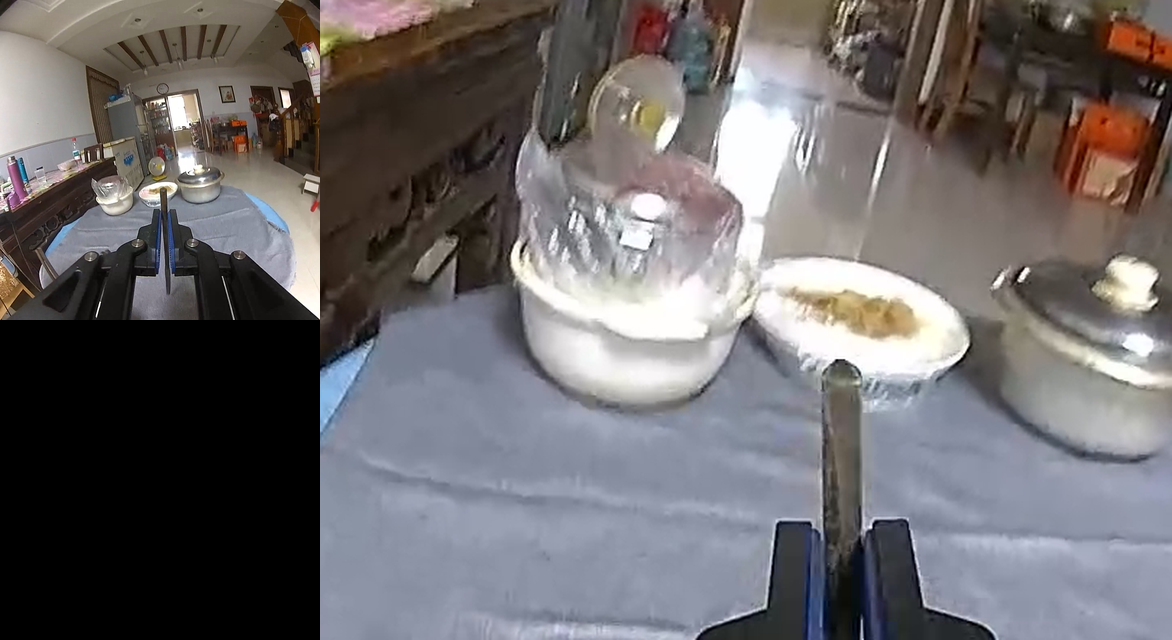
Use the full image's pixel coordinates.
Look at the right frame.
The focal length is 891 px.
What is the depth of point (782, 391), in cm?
69.4
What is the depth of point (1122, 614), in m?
0.534
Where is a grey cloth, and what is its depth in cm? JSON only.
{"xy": [567, 571], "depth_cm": 46.1}
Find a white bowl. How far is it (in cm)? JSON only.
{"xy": [626, 337], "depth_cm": 57.8}
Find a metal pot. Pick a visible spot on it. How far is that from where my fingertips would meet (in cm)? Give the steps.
Where the fingertips would meet: pixel (824, 549), depth ≈ 13.1 cm
Metal pot: pixel (1102, 359), depth ≈ 66.5 cm
Forward = object depth - fingertip depth = 66.5 - 13.1 = 53.4 cm
Right of the fingertips ≈ 21.4 cm
Down from the fingertips ≈ -0.2 cm
Total distance = √(forward² + right² + down²) = √(53.4² + 21.4² + (-0.2)²) = 57.5 cm
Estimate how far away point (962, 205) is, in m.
3.616
